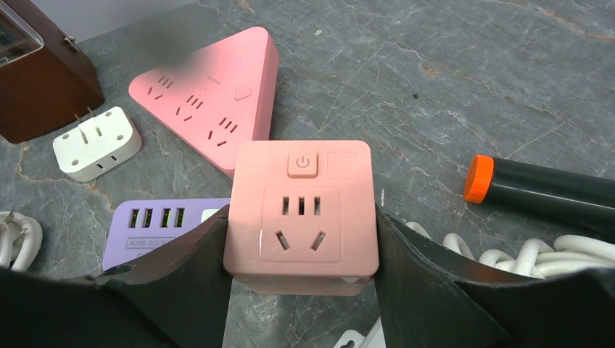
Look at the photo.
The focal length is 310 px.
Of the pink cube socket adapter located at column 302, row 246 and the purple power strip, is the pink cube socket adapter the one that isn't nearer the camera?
No.
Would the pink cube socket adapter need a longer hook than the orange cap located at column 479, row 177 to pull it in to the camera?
No.
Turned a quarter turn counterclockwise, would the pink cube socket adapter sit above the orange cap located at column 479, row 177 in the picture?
No.
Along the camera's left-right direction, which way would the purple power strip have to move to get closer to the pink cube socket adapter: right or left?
Right.
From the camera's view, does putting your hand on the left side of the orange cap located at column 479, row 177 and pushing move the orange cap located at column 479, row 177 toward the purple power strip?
No.
